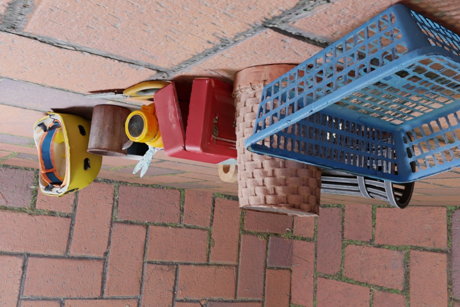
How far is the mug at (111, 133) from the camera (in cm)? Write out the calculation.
Endpoints: (109, 104), (109, 155)
Real size ≈ 11.4 cm
Size in pixels = 155 − 104 = 51 px
Focal length ≈ 480 px
Distance from the camera = focal length × real size ÷ size in pixels = 480 × 11.4 ÷ 51 = 107.3 cm
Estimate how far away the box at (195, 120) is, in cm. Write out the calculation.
Endpoints: (197, 77), (197, 161)
Real size ≈ 14.5 cm
Size in pixels = 161 − 77 = 84 px
Distance from the camera = focal length × real size ÷ size in pixels = 480 × 14.5 ÷ 84 = 82.9 cm
